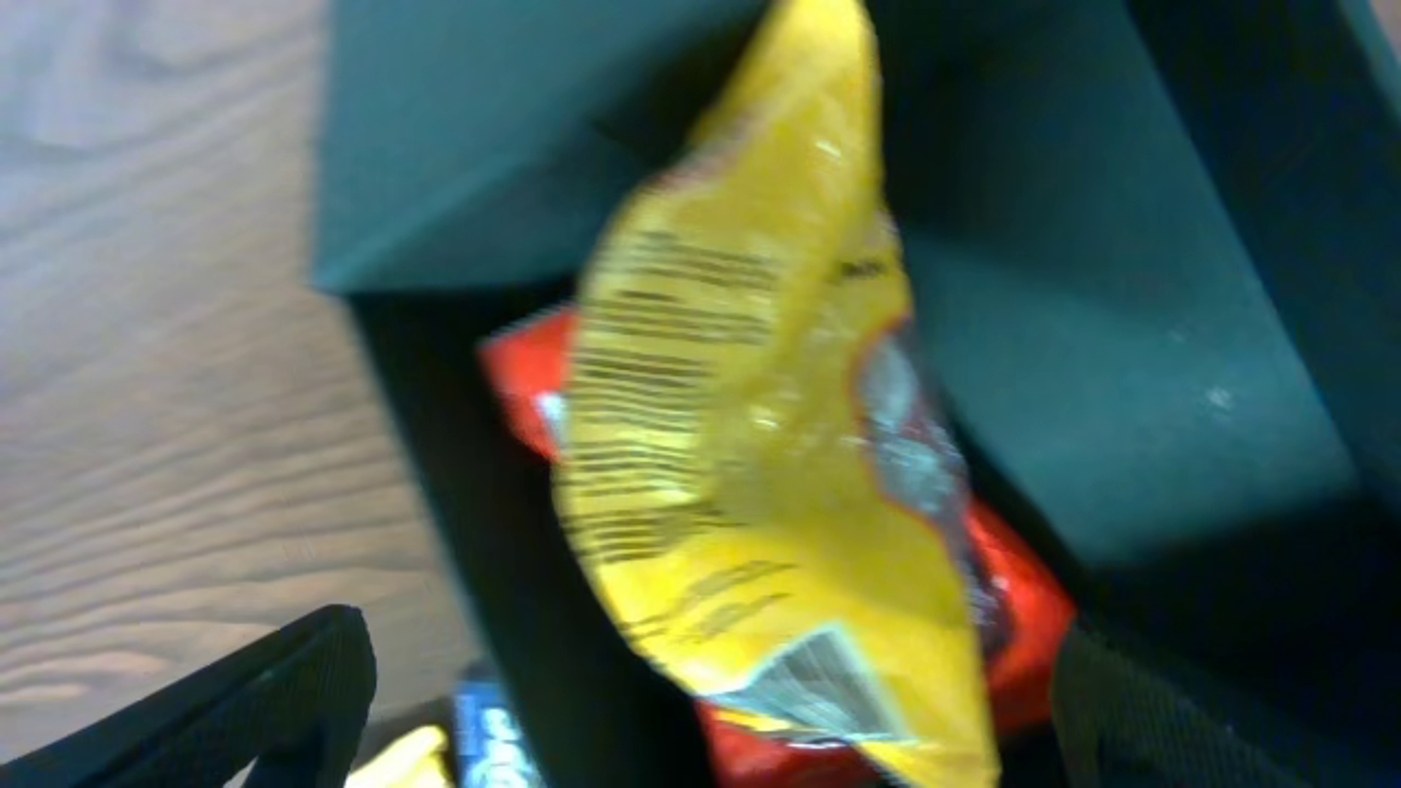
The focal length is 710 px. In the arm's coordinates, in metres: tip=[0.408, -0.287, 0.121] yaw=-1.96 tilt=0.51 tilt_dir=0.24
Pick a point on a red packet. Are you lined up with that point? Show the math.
Red packet: pixel (1019, 603)
Where the gripper would land: (726, 614)
Offset right in the picture ≈ 0.049 m
Offset up in the picture ≈ -0.018 m
Picture right, in the arm's axes = (cos(yaw), sin(yaw)) = (cos(-1.96), sin(-1.96)) = (-0.379, -0.925)
Picture up, in the arm's axes = (-sin(yaw), cos(yaw)) = (0.925, -0.379)
Move = offset right · picture right + offset up · picture up = 0.049 · (-0.379, -0.925) + (-0.018) · (0.925, -0.379) = (-0.035, -0.039) m
Target = tip + move = (0.408, -0.287) + (-0.035, -0.039) = (0.373, -0.326) m
Length of the move = √((-0.035)² + (-0.039)²) = 0.052 m
Lined up (within 0.02 m)? 0.052 ≥ 0.02, so no
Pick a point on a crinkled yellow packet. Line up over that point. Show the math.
Crinkled yellow packet: pixel (745, 438)
Where the gripper would land: (726, 614)
Offset right in the picture ≈ -0.003 m
Offset up in the picture ≈ 0.025 m
Picture right, in the arm's axes = (cos(yaw), sin(yaw)) = (cos(-1.96), sin(-1.96)) = (-0.379, -0.925)
Picture up, in the arm's axes = (-sin(yaw), cos(yaw)) = (0.925, -0.379)
Move = offset right · picture right + offset up · picture up = -0.003 · (-0.379, -0.925) + 0.025 · (0.925, -0.379) = (0.024, -0.007) m
Target = tip + move = (0.408, -0.287) + (0.024, -0.007) = (0.432, -0.294) m
Length of the move = √(0.024² + (-0.007)²) = 0.025 m
Lined up before moving (within 0.02 m)? 0.025 ≥ 0.02, so no
